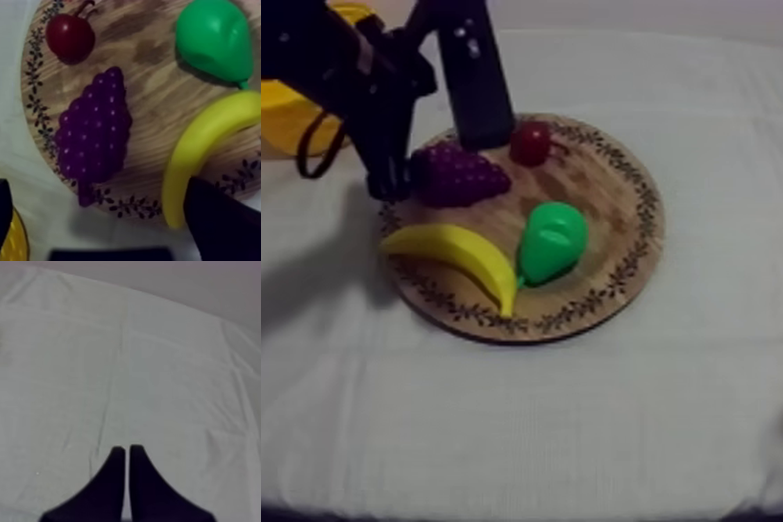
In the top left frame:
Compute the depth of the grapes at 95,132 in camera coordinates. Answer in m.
0.245 m.
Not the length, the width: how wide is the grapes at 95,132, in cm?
6.8 cm.
